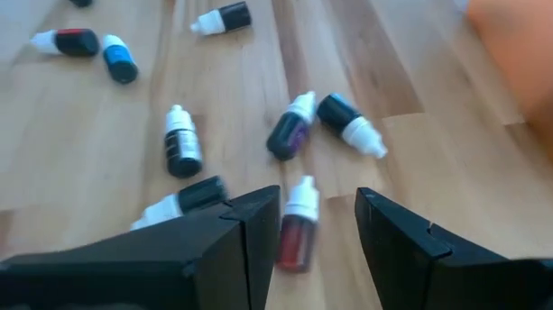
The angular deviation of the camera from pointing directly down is 32°.
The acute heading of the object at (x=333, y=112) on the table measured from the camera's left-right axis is 53°.
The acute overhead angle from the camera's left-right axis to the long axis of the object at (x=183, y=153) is 76°.
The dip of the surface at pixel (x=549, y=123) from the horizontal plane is 86°.
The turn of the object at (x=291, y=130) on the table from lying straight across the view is 60°.
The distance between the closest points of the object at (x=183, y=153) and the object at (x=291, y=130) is 0.04 meters.
